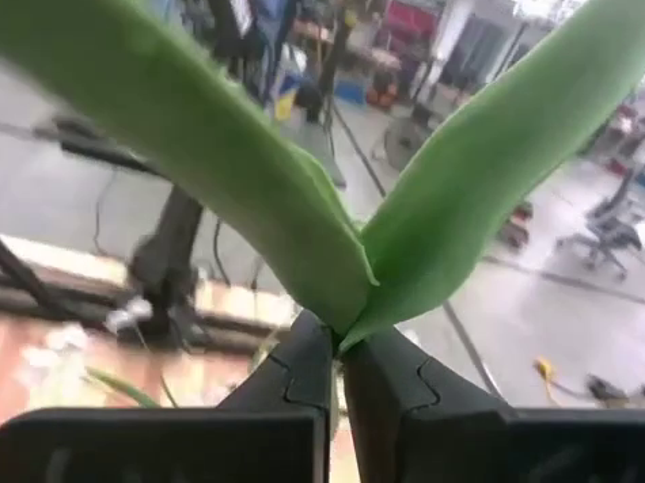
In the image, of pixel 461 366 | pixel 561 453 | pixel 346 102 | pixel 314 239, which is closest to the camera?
pixel 561 453

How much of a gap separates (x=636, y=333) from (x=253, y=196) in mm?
4341

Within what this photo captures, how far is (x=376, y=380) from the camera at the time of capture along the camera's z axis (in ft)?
0.236

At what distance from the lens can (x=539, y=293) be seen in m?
3.513

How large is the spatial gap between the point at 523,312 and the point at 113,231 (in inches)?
106.94

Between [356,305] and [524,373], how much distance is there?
283.4cm

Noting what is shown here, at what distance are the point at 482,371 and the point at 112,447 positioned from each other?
105.03 inches

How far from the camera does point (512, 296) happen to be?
3.317 meters

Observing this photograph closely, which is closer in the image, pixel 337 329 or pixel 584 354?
pixel 337 329

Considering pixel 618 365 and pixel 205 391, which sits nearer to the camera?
pixel 205 391

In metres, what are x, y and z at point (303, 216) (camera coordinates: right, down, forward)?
(-0.004, -0.005, 0.083)

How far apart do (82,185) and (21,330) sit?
2089mm

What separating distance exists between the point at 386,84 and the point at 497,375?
3979 mm

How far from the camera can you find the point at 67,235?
2.057m

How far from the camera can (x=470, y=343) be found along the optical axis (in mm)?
2615

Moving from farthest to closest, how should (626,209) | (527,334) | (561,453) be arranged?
(626,209) > (527,334) > (561,453)

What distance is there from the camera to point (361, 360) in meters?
0.081

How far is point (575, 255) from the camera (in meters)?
4.474

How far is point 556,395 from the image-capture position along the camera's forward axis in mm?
2527

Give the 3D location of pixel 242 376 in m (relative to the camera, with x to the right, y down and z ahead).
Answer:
(-0.132, 0.221, 0.714)

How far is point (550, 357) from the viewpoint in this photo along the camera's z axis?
282.0 centimetres

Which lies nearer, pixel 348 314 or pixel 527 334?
pixel 348 314

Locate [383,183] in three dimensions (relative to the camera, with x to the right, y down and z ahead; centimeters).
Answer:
(56.1, -53.9, 416.6)
